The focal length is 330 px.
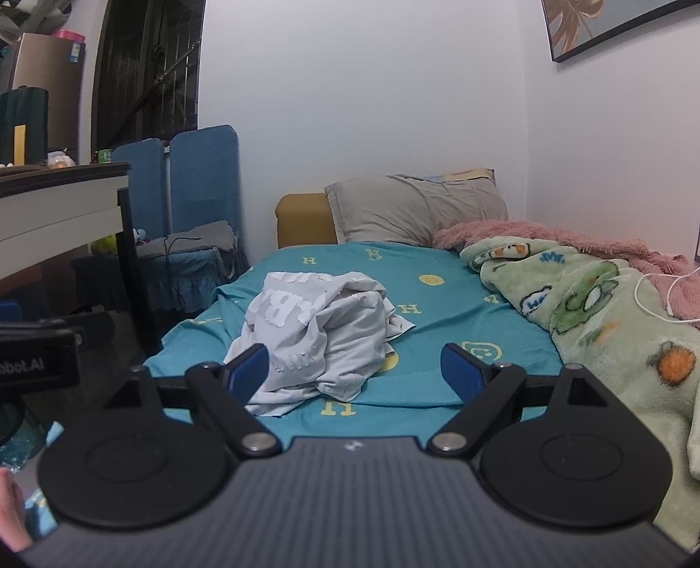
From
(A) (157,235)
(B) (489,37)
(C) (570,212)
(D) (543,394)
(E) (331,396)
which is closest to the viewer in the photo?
(D) (543,394)

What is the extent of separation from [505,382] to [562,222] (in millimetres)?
1230

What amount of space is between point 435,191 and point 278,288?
877mm

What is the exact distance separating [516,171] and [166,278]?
152.2 centimetres

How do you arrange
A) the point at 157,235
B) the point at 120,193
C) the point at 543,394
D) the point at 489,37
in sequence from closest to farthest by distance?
1. the point at 543,394
2. the point at 120,193
3. the point at 489,37
4. the point at 157,235

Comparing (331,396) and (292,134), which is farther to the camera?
(292,134)

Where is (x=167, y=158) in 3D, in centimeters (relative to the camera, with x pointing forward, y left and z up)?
(136.6, 94.2, 56.4)

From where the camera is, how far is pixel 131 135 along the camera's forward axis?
1426 mm

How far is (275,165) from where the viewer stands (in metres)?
1.366

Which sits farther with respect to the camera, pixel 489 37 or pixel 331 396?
pixel 489 37

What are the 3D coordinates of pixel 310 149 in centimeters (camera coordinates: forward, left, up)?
(133.3, 19.4, 52.5)

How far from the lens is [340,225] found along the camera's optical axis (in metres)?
1.200

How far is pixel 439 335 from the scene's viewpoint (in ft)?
1.871

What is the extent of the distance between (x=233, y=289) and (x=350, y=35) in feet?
3.966

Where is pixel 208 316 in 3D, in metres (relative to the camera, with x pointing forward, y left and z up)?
(0.653, 0.320, -0.101)

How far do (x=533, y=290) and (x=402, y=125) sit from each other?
3.113 ft

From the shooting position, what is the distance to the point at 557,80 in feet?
2.992

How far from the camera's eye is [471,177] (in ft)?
4.064

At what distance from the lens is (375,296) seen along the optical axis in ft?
1.570

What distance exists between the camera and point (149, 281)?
105.6 cm

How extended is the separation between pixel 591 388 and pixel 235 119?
1578 mm

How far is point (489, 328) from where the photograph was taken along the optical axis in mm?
598

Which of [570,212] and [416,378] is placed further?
[570,212]
